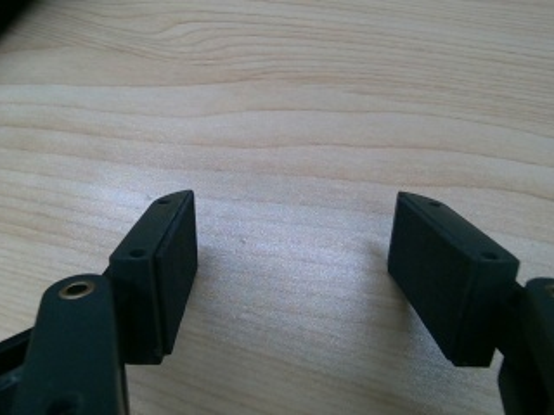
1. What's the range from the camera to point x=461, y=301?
Approximately 2.7in.
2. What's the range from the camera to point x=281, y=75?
Approximately 5.8in.
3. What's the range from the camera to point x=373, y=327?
Approximately 4.1in.
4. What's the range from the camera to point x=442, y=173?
Approximately 5.1in.
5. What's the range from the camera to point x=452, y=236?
Approximately 2.9in.
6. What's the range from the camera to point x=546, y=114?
Approximately 5.7in.
